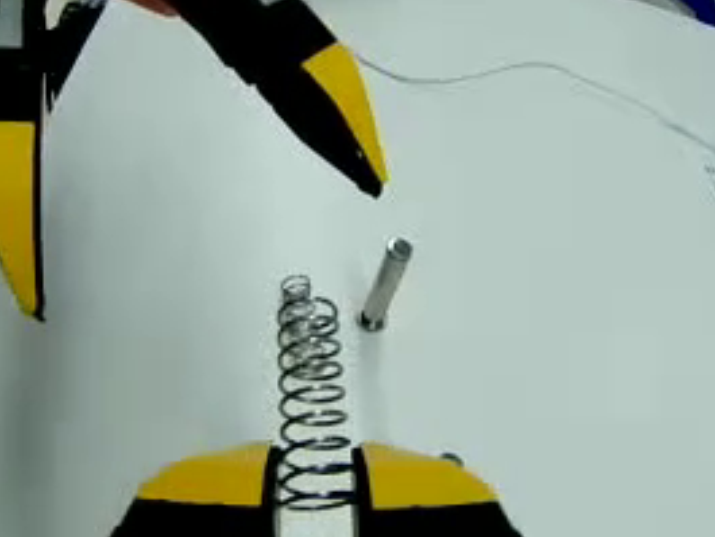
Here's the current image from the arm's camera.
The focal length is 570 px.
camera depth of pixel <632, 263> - 376mm
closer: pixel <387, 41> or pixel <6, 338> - pixel <6, 338>
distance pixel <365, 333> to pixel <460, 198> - 135mm
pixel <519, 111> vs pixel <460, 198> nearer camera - pixel <460, 198>
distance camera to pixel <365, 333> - 294mm
